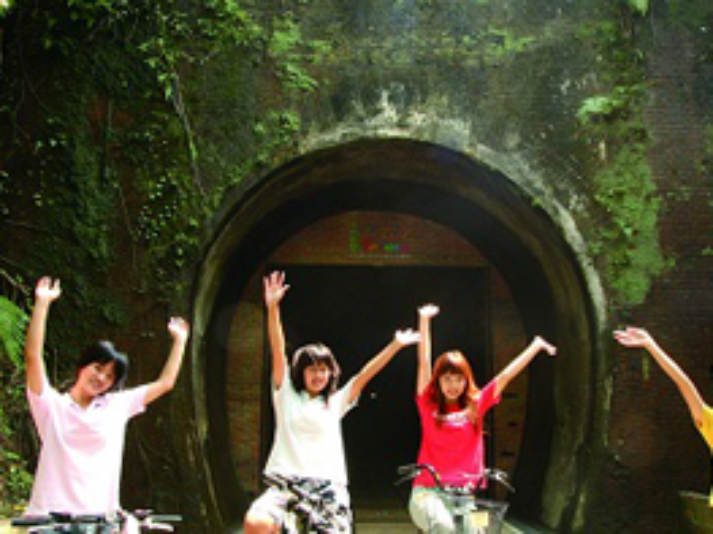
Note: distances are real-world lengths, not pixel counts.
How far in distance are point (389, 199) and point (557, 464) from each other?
12.6ft

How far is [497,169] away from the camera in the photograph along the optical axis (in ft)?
28.9

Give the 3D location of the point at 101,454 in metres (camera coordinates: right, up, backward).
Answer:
(-1.09, -0.81, -3.77)

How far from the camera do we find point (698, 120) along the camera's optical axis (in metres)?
9.02

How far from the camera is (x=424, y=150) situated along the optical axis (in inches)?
354

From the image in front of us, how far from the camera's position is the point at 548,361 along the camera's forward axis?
34.0ft

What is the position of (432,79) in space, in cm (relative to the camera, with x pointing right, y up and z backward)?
(79, 191, -896)

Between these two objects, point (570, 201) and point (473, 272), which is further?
point (473, 272)

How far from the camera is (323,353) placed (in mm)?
4253

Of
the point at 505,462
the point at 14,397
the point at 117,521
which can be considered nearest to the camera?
the point at 117,521

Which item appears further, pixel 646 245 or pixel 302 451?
pixel 646 245

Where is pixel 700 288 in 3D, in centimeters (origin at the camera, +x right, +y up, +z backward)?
(348, -22, -873)

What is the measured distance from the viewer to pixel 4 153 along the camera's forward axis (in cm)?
886

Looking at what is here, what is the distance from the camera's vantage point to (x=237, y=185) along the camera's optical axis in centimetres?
875

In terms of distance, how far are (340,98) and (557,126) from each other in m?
2.24

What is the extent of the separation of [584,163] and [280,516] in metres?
6.12

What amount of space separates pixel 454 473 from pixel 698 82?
247 inches

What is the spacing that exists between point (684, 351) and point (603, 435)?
1.16m

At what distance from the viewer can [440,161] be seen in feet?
30.0

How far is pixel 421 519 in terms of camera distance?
4.37 m

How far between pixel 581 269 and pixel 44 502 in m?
6.29

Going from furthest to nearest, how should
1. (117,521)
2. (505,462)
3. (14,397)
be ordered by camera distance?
(505,462) → (14,397) → (117,521)

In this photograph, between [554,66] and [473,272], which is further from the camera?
[473,272]
